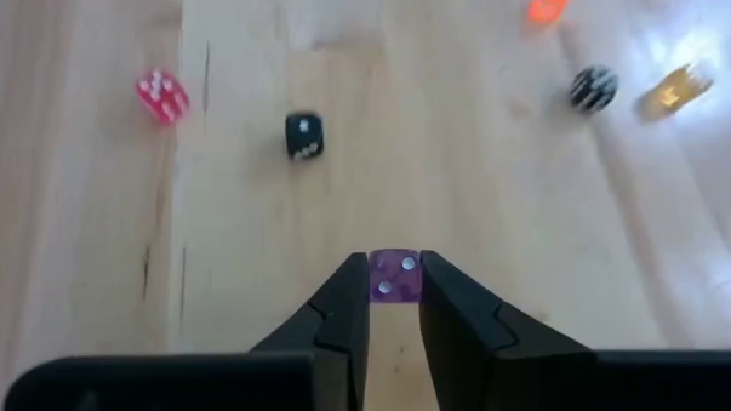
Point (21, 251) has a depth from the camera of 133 millimetres.
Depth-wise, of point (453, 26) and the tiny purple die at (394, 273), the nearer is the tiny purple die at (394, 273).
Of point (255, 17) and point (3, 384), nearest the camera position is point (3, 384).
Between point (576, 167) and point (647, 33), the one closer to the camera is point (576, 167).
